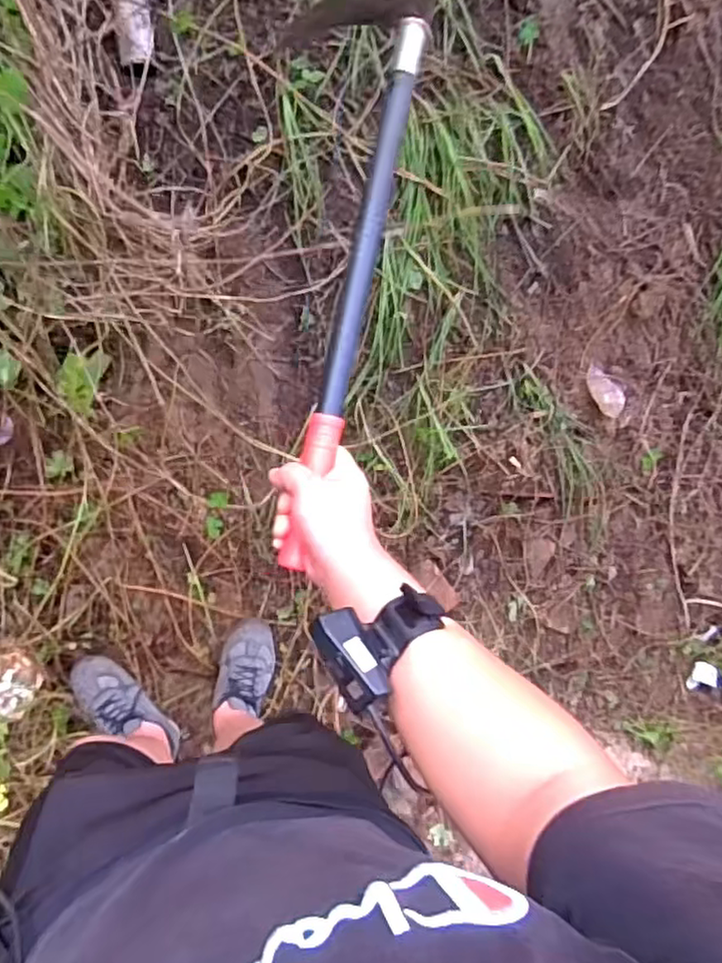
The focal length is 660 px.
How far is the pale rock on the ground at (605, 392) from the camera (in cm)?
130.3
